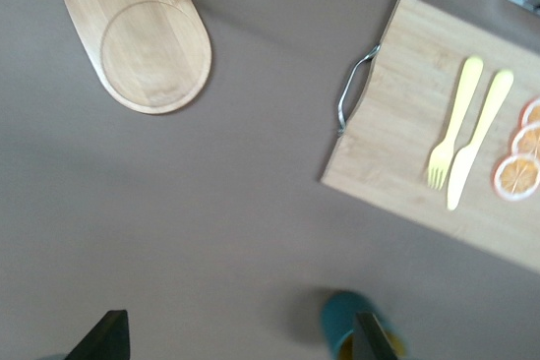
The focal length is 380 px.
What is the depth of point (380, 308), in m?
0.502
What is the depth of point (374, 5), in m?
0.454
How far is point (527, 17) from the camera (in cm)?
45.8
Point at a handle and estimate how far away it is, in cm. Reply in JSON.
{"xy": [472, 69], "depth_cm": 44.6}
